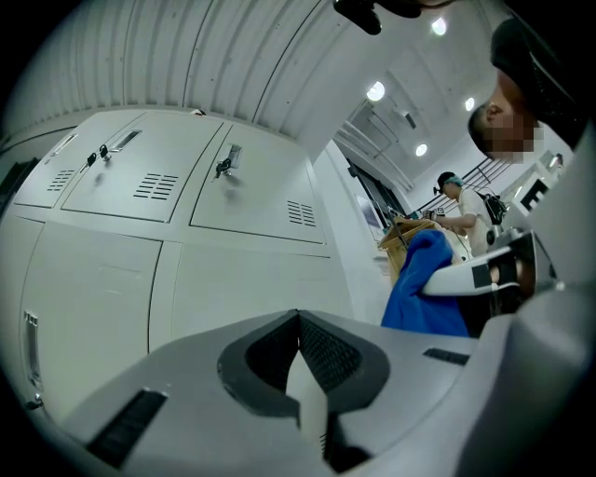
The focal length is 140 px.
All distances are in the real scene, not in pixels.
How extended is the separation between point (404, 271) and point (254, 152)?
41.9cm

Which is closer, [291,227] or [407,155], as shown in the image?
[291,227]

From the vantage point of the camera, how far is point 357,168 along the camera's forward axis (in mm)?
3957

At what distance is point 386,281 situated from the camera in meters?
1.160

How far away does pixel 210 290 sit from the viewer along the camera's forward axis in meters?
0.157

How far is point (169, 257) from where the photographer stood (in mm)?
147

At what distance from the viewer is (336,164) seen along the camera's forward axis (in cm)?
196.0

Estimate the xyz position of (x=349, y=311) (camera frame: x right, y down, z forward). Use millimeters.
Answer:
(102, 139, 246)

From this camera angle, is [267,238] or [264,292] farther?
[267,238]

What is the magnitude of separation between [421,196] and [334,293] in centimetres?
710.5

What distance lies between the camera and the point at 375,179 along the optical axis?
4447mm

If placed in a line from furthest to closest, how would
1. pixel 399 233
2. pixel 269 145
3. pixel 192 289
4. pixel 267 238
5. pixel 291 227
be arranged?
pixel 399 233, pixel 269 145, pixel 291 227, pixel 267 238, pixel 192 289

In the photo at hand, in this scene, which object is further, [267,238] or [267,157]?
[267,157]

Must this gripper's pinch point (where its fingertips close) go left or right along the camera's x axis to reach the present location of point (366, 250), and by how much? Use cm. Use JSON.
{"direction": "right", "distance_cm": 63.3}

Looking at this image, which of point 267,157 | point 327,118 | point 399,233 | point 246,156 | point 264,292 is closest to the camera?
point 264,292

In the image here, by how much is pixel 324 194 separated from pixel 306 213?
109.0cm

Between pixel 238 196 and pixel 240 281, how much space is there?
15.9 cm

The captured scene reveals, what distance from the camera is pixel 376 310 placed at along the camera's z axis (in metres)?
0.929

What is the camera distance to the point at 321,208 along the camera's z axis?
14.12 inches

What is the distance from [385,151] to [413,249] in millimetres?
5691

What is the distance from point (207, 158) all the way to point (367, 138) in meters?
4.730

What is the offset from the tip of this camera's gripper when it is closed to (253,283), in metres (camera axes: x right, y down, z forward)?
(-0.069, 0.008, 0.080)

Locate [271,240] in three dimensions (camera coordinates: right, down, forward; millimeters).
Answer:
(-44, 1, 238)

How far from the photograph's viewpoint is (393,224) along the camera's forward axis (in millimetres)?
885

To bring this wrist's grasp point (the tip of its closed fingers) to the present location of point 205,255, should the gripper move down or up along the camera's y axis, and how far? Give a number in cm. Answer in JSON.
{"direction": "up", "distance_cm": 3.2}

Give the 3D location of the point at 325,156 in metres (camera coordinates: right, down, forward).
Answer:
(0.424, -1.237, 1.892)

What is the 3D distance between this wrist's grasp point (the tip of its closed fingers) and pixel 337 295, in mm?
165
